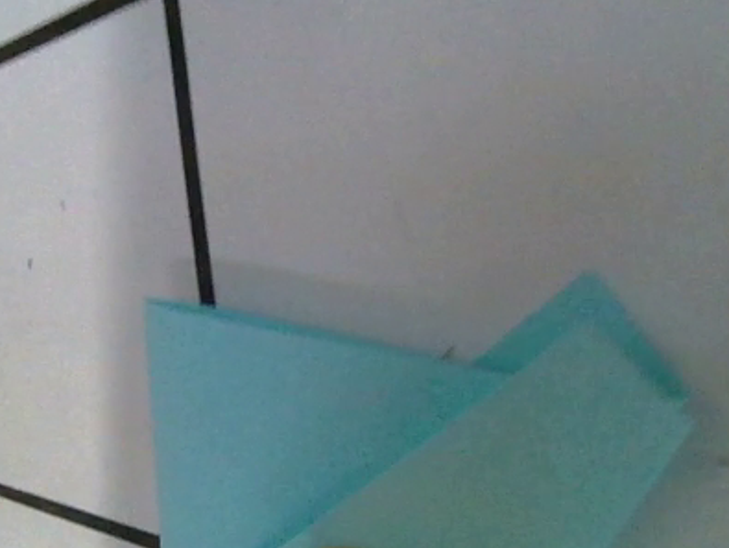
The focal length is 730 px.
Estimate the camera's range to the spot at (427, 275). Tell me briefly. About 3.7in.
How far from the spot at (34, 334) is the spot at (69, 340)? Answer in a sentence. They're about 0.6in apart.
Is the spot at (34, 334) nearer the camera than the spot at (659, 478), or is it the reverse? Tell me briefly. the spot at (659, 478)
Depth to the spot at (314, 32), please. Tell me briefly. Approximately 3.9in.
